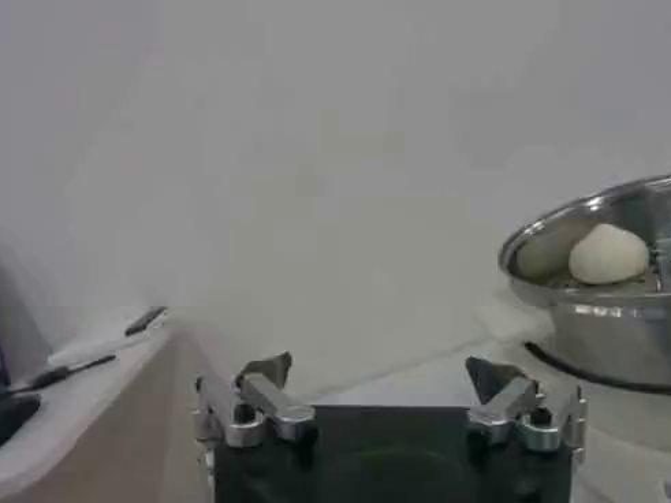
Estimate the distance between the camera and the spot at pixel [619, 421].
0.330 meters.

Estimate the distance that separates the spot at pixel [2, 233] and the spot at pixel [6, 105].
0.192 meters.

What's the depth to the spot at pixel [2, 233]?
0.722 meters.

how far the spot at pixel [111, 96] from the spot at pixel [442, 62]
0.478 meters.

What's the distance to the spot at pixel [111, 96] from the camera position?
0.668 meters.

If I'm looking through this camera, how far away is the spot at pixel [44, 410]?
0.546 meters.

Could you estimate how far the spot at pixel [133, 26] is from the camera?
0.642 meters.

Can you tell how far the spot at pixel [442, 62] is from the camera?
0.624 meters.

